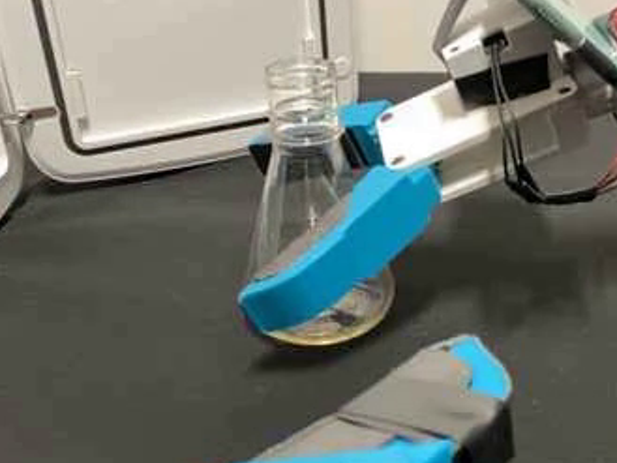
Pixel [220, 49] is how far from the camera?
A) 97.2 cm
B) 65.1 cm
B)
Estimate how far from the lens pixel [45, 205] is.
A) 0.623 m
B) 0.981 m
A)
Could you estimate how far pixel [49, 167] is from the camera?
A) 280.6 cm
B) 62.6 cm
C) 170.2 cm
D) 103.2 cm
B)
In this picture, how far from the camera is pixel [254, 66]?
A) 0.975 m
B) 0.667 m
B)
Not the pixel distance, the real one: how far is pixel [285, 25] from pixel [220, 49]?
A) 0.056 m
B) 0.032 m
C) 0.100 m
A)
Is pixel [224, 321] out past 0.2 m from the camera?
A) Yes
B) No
A)
